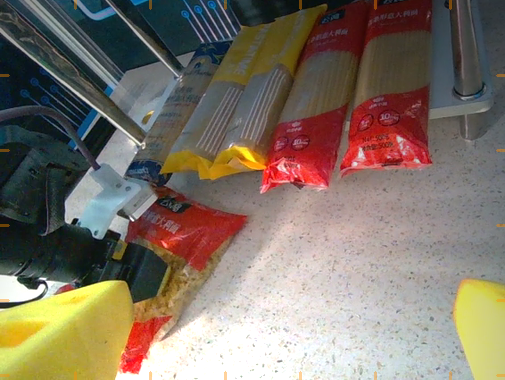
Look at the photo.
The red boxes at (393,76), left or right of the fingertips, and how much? 10.8 cm right.
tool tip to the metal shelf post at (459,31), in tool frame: 14.3 cm right, 4.7 cm up and 24.6 cm forward.
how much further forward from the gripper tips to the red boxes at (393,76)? 30.2 cm.
